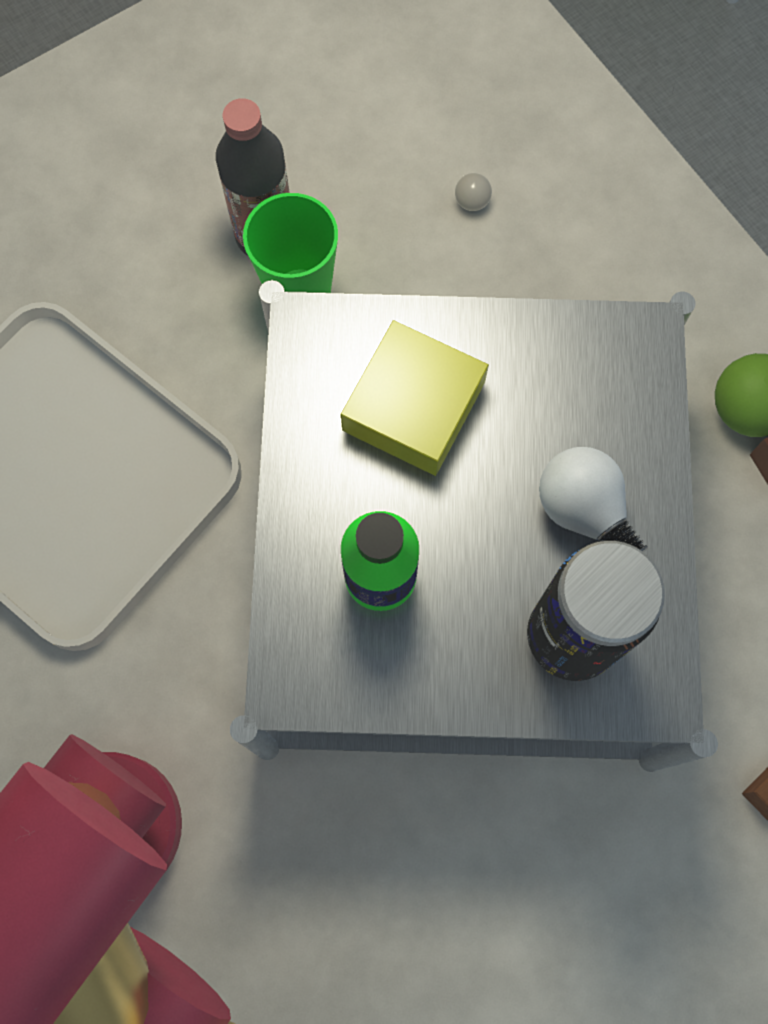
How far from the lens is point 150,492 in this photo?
1001mm

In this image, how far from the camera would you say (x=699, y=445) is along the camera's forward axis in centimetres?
101.5

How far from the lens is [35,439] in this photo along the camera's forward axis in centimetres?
101.5

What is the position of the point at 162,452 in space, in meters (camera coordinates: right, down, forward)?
(-0.197, -0.053, 1.011)

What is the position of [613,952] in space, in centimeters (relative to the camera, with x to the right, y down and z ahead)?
(18.1, 34.8, 89.7)

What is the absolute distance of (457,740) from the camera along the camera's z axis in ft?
3.07

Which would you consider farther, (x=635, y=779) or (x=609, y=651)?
(x=635, y=779)

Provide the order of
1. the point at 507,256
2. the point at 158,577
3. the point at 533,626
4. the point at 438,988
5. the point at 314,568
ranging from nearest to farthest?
1. the point at 533,626
2. the point at 314,568
3. the point at 438,988
4. the point at 158,577
5. the point at 507,256

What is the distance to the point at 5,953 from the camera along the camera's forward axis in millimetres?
504

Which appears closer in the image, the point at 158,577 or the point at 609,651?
the point at 609,651

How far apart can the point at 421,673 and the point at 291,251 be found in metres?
0.44

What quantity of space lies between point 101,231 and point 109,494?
10.35 inches

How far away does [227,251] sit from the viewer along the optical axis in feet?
3.51

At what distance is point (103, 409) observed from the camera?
1.02 meters

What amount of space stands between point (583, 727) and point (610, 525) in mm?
140

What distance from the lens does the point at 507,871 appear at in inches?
36.00

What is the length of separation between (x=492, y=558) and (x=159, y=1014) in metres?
0.37
